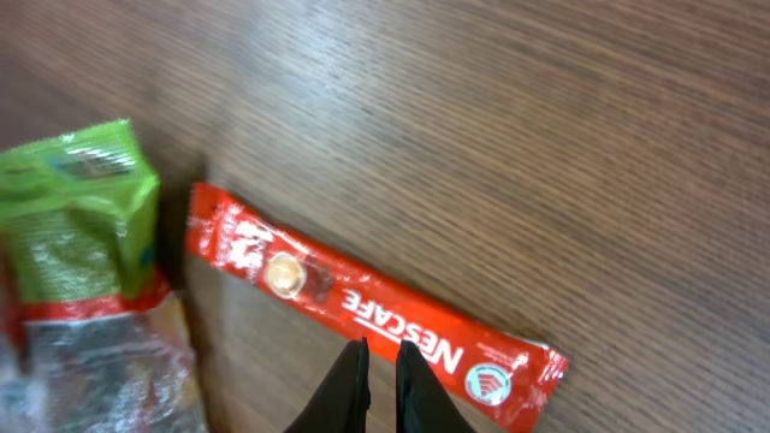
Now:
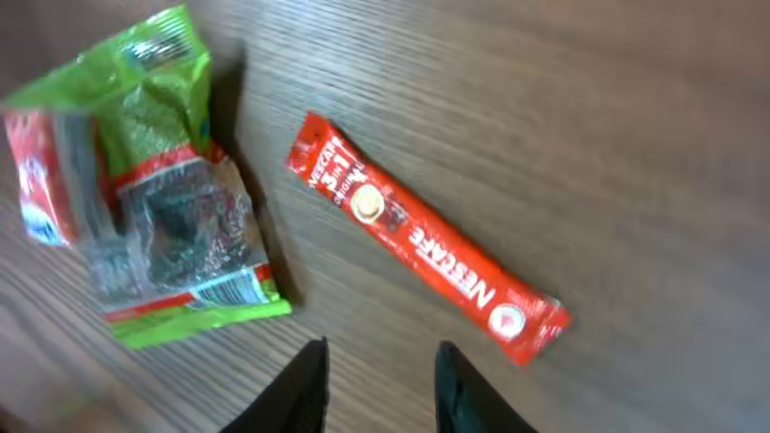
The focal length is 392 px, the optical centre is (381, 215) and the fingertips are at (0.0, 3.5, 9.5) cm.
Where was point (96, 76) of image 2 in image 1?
[12, 179]
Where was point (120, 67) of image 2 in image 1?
[44, 174]
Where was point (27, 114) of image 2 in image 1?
out of view
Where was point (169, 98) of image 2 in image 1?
[98, 227]
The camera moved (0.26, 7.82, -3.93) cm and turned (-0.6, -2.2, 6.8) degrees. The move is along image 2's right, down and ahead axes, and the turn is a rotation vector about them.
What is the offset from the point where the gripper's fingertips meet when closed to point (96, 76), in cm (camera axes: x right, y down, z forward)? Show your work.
Same point in image 1: (12, 179)
Lens distortion: small
Without the rotation = (12, 179) rotated by (0.6, 2.2, -6.8) degrees = (37, 218)
Parallax in y = 218 - 76 = 142 px
Pixels from centre = 218 - 215 = 3 px
Depth = (focal length · move down - pixels from centre · move ahead) / parallax = (392 · 7.82 - 3 · (-3.93)) / 142 = (3065.44 - (-11.79)) / 142 = 3077.23 / 142 = 21.7 cm
Right of the camera ≈ -16.0 cm
Down from the camera ≈ -7.8 cm
Offset = (right, down, depth) - fingertips = (-16.0, -7.8, 21.7) - (0.0, 3.5, 9.5) = (-16.0, -11.3, 12.2) cm
Between the fingers? no
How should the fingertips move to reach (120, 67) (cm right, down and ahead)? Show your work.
Same point in image 1: (44, 174)
Lens distortion: small
Without the rotation = (44, 174) rotated by (0.6, 2.2, -6.8) degrees = (67, 209)
Parallax in y = 209 - 67 = 142 px
Pixels from centre = 209 - 215 = -6 px
Depth = (focal length · move down - pixels from centre · move ahead) / parallax = (392 · 7.82 - (-6) · (-3.93)) / 142 = (3065.44 - 23.58) / 142 = 3041.86 / 142 = 21.4 cm
Right of the camera ≈ -14.4 cm
Down from the camera ≈ -8.2 cm
Offset = (right, down, depth) - fingertips = (-14.4, -8.2, 21.4) - (0.0, 3.5, 9.5) = (-14.4, -11.7, 11.9) cm
Between the fingers? no
